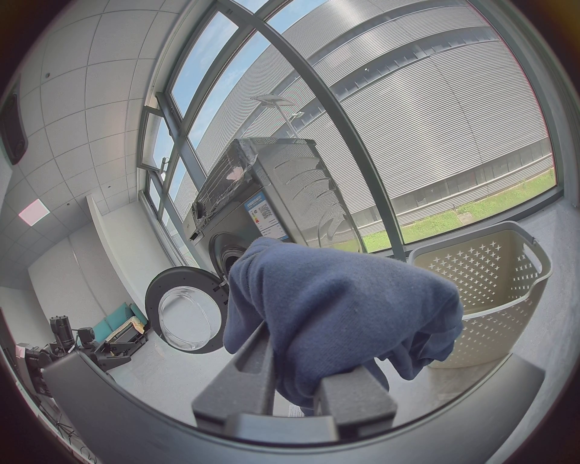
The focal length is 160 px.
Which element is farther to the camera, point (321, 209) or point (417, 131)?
point (417, 131)

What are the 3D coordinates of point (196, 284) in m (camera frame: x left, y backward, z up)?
(0.405, -0.590, -0.225)

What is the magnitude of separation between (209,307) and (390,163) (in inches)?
44.76

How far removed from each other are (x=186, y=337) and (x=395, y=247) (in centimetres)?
118.1

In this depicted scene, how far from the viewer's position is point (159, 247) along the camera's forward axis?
10.140 ft

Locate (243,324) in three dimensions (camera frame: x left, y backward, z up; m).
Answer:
(0.031, -0.093, -0.062)

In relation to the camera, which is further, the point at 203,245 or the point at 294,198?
the point at 203,245

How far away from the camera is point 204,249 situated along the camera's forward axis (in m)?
0.603

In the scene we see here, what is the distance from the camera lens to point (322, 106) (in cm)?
74.8

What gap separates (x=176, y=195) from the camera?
2227mm

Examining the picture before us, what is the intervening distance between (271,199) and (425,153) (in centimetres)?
86.4

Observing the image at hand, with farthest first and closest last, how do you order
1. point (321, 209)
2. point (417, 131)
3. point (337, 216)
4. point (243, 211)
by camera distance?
1. point (417, 131)
2. point (337, 216)
3. point (321, 209)
4. point (243, 211)

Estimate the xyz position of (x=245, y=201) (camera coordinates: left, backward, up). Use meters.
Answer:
(0.100, -0.335, 0.068)

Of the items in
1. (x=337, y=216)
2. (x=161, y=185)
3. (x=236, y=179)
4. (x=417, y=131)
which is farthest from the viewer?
(x=161, y=185)

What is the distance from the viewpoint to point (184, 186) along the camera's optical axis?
1.944m

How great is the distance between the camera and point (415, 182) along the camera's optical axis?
0.693 m

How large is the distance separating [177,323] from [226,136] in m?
1.453

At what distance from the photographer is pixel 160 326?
513 millimetres

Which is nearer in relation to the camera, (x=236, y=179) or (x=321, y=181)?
(x=236, y=179)

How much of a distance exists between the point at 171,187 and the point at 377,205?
9.648 ft

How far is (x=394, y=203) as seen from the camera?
2.645ft

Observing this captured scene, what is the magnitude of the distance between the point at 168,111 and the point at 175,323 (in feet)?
7.676

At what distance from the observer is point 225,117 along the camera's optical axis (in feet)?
3.761
